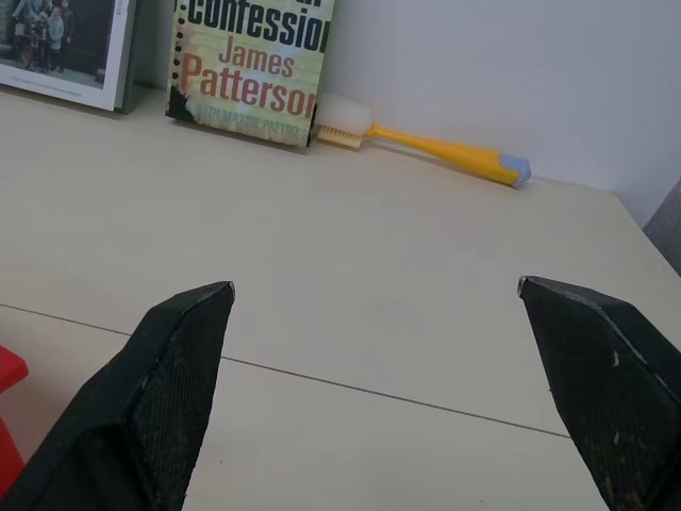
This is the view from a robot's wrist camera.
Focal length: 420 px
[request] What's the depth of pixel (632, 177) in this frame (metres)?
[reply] 0.597 metres
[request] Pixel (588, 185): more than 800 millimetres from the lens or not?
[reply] nope
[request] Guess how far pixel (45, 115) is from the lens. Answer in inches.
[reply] 18.3 inches
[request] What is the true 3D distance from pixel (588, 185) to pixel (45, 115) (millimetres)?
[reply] 706 millimetres
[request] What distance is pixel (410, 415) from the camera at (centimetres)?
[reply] 24.2 centimetres
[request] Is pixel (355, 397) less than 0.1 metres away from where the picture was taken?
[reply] nope
